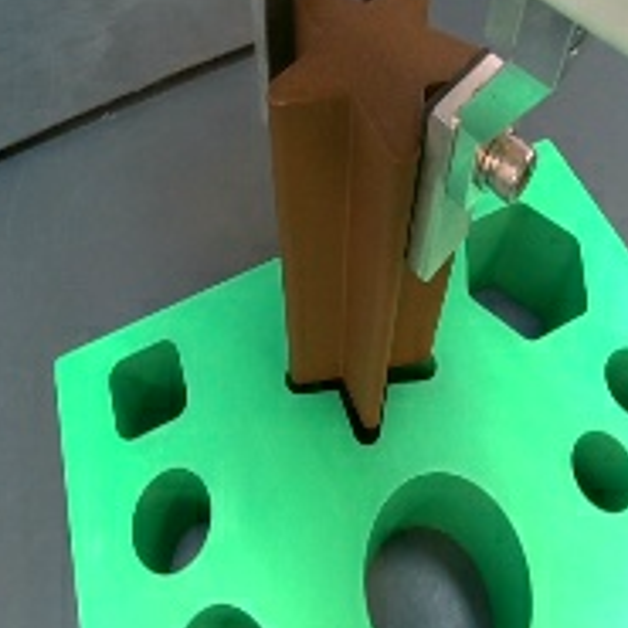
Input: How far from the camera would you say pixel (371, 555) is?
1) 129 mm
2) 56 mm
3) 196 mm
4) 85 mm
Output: 3)
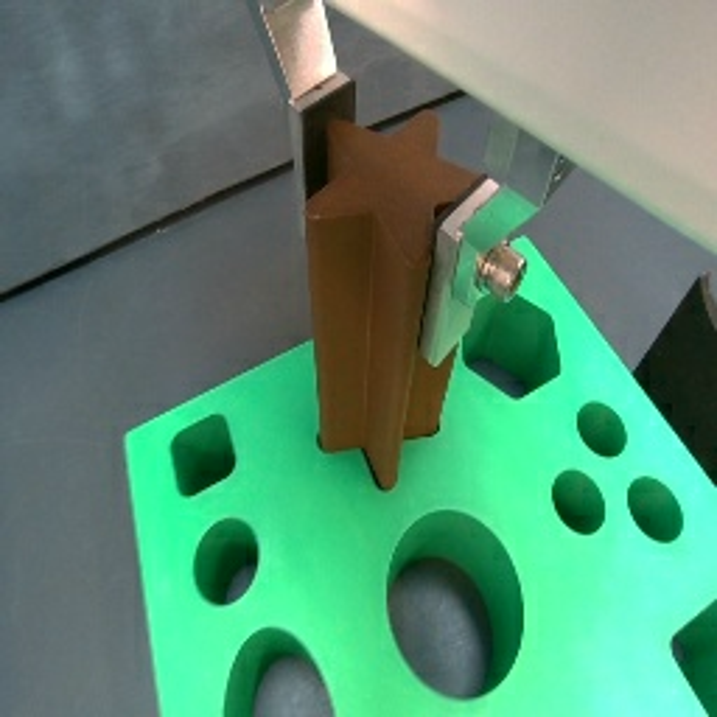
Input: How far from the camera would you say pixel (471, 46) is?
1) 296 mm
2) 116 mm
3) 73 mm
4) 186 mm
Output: 3)
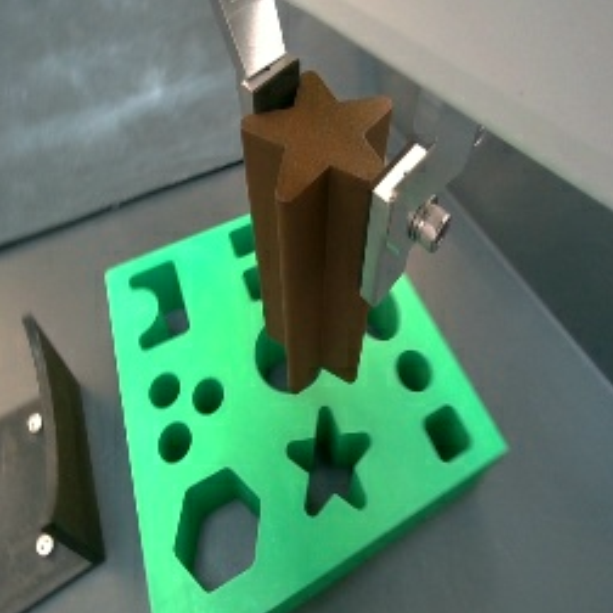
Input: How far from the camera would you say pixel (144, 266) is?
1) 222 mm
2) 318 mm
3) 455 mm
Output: 2)
